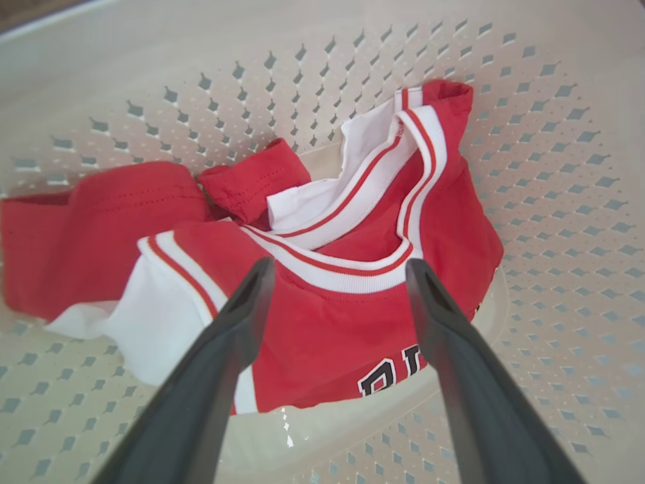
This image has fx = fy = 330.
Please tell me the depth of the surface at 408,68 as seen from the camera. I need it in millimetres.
179 millimetres
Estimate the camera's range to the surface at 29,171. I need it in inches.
5.0 inches
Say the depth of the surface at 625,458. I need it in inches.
4.5 inches
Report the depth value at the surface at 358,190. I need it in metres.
0.197 metres
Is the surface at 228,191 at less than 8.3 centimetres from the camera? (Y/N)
N
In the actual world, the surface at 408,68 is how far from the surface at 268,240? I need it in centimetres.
12.2 centimetres
